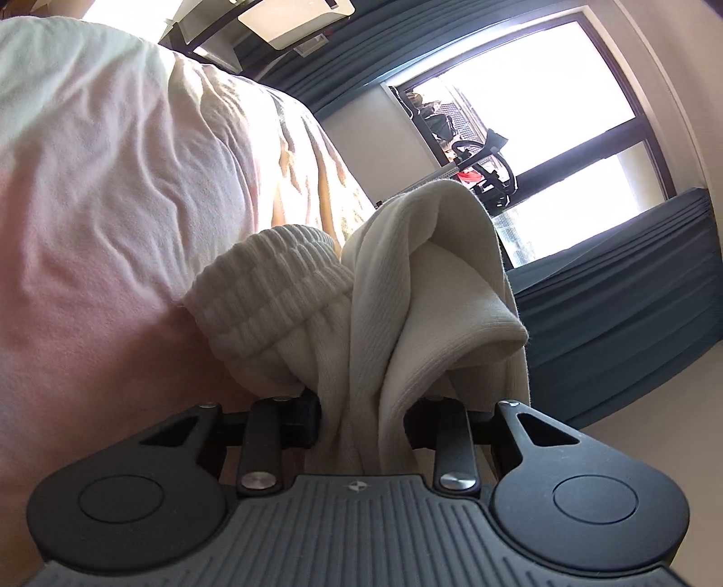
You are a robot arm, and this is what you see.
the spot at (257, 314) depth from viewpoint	111mm
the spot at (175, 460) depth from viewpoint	62mm
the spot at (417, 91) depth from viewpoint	1634mm
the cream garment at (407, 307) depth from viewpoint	108mm
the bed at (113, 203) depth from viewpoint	138mm
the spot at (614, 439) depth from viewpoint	1527mm
